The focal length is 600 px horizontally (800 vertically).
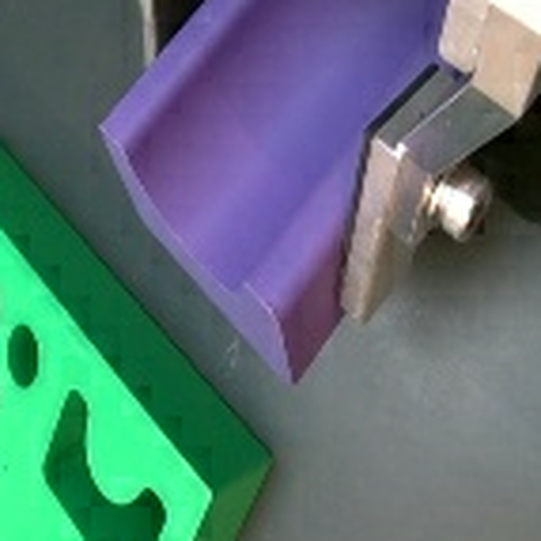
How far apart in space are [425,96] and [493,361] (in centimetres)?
11.8

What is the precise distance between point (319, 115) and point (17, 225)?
0.18 m

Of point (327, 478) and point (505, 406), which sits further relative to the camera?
point (327, 478)

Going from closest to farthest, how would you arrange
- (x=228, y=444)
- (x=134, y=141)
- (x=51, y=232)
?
(x=134, y=141), (x=228, y=444), (x=51, y=232)

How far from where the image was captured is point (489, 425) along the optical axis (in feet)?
0.72

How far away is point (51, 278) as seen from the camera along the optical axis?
263 millimetres

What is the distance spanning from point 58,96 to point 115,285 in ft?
0.30

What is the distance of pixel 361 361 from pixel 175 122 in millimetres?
122

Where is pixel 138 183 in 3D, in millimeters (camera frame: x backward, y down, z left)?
(-146, -16, 33)

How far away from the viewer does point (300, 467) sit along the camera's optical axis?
25.3 centimetres

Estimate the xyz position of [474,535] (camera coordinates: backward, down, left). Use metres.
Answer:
(-0.220, 0.073, -0.075)

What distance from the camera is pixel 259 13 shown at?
16.1 cm

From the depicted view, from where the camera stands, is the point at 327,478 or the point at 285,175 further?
the point at 327,478

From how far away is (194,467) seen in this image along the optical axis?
0.22 metres

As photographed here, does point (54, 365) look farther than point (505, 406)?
Yes

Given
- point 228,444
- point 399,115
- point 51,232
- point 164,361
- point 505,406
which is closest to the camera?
point 399,115

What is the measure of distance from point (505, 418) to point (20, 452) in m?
0.20

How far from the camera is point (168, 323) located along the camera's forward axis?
0.28 m

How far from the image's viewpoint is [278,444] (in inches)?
10.15

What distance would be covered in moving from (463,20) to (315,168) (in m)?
0.05

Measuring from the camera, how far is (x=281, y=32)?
165 millimetres

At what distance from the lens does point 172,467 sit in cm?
22.3

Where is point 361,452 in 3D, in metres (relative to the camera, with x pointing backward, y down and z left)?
(-0.240, 0.055, -0.036)
